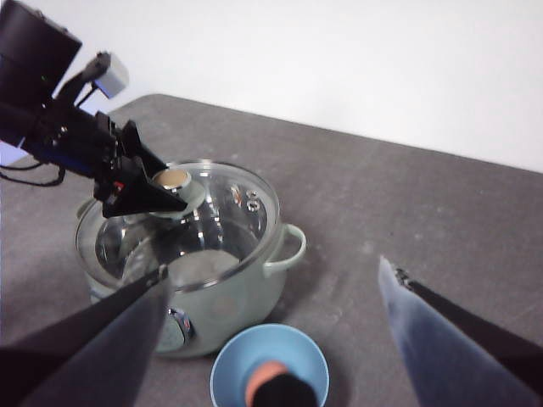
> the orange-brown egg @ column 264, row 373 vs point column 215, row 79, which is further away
My answer is point column 215, row 79.
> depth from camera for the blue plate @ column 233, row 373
Estimated at 16 inches.
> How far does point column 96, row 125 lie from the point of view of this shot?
That's 14 inches.
